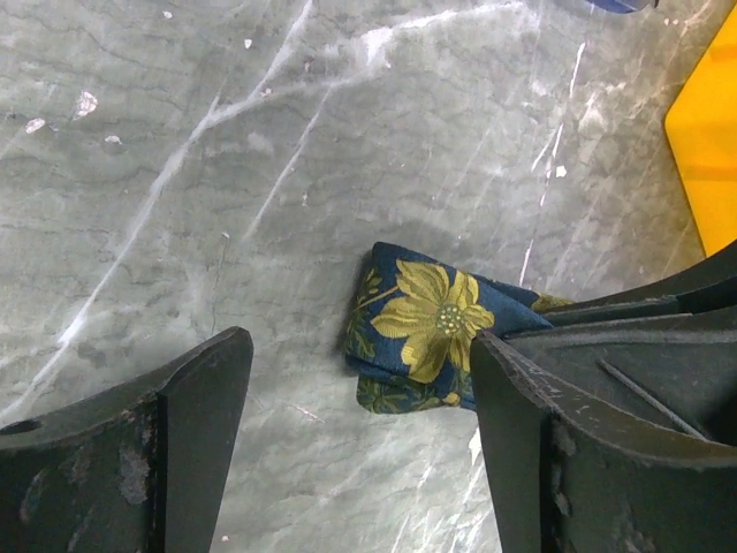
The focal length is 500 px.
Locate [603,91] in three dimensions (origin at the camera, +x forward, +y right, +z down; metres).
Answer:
(0.255, 0.123, -0.096)

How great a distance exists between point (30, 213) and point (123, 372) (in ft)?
0.165

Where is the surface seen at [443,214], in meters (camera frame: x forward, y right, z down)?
(0.207, 0.031, -0.026)

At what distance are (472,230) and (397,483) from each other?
0.117 m

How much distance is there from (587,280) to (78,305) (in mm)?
247

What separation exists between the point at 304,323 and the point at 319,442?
0.162ft

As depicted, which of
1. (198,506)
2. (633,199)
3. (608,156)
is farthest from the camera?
(633,199)

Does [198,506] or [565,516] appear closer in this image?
[565,516]

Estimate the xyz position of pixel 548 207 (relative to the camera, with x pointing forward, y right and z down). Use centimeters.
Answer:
(24.6, 9.0, -3.4)

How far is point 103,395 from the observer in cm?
9.3

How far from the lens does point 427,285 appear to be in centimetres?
16.1

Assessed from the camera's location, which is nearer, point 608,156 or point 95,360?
point 95,360

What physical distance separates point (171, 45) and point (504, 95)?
13.8cm

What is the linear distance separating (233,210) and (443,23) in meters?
0.110

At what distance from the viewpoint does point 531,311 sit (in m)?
0.172

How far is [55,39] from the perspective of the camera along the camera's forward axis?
0.406ft

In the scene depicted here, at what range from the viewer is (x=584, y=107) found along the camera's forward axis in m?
0.249

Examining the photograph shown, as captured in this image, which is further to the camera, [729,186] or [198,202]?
[729,186]

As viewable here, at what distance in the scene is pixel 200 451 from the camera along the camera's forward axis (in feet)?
0.352

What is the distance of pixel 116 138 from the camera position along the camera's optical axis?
135mm

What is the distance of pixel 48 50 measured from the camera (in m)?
0.123

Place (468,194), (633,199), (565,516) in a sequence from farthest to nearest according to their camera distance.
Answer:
(633,199)
(468,194)
(565,516)

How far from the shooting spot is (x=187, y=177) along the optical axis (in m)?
0.147
